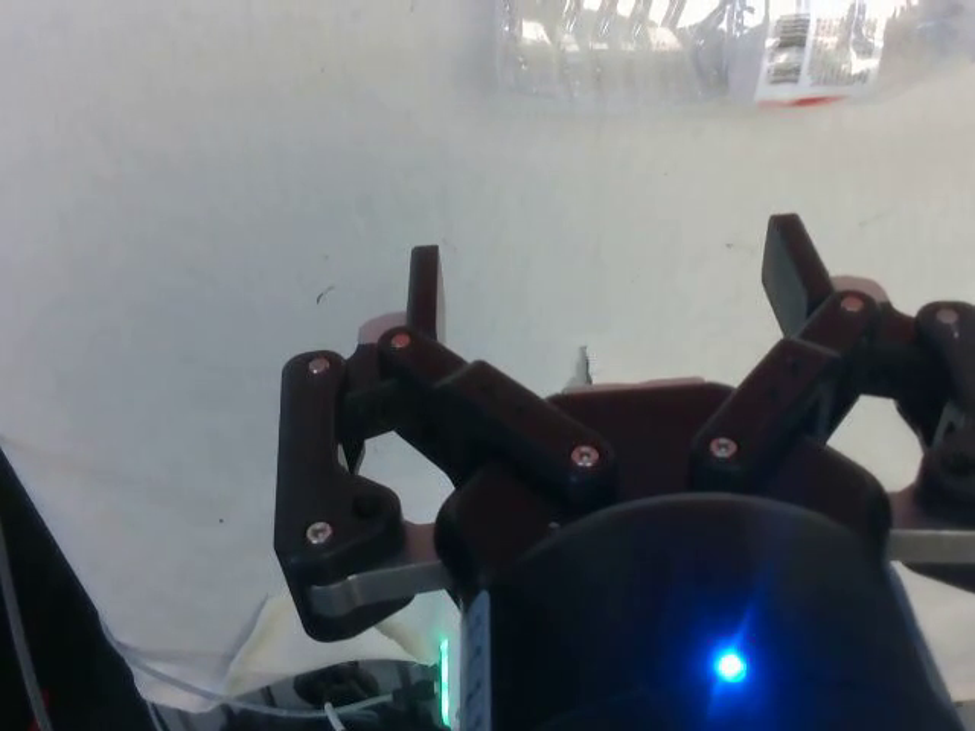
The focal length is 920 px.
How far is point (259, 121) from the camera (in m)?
0.454
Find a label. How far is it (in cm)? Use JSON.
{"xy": [824, 46], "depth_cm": 37.2}
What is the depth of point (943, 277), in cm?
51.8
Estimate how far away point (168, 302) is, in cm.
52.4
